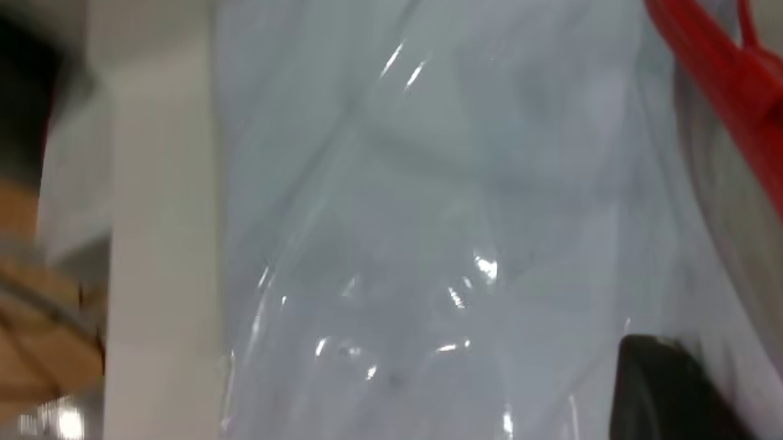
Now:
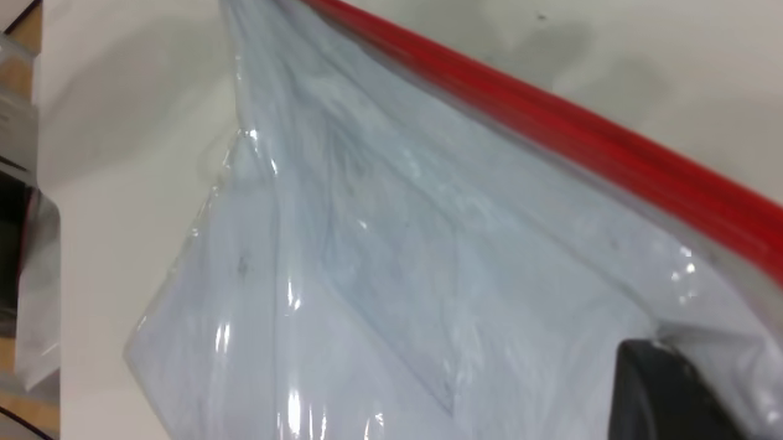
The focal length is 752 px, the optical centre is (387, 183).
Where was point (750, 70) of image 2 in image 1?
out of view
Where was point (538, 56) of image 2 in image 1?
out of view
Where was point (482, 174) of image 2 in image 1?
out of view
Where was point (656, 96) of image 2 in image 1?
out of view
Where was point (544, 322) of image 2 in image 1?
out of view
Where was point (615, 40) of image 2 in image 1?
out of view
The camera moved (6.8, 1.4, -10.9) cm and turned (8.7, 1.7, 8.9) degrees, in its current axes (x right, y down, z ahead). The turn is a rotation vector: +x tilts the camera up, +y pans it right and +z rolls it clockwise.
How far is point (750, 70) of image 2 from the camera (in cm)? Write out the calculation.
Same point in image 1: out of view, so can't triangulate
Estimated depth ≈ 24.6 cm
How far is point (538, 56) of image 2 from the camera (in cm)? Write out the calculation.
Same point in image 1: out of view, so can't triangulate
Estimated depth ≈ 30.1 cm
